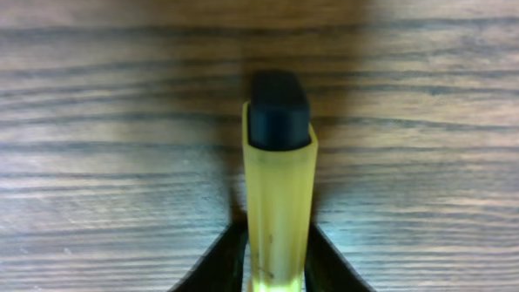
Question: I need to line up with the black cap. How far sideways? In centimeters, please. Tell me briefly.
Answer: Close to 0.1 cm right.

